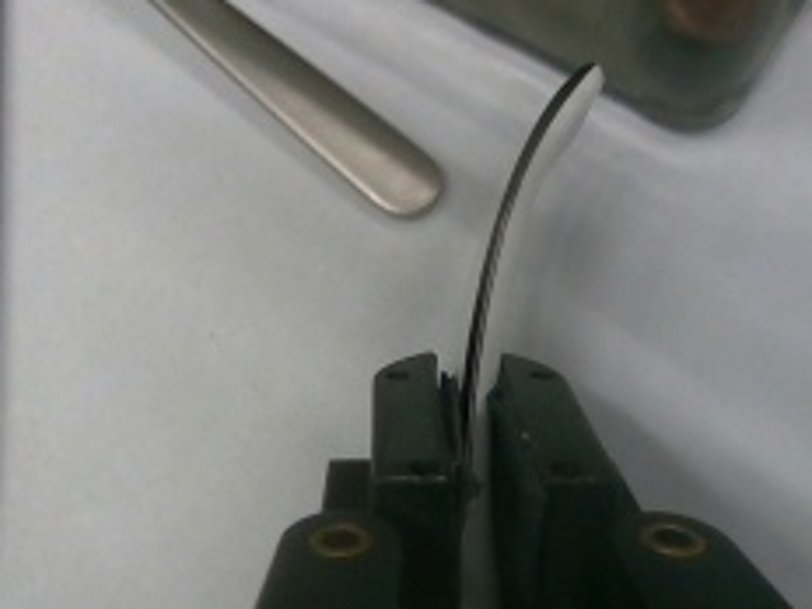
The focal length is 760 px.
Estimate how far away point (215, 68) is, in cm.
14.5
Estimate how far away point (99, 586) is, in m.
0.121
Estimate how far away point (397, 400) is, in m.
0.091
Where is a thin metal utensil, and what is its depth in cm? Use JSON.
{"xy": [355, 141], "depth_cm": 13.7}
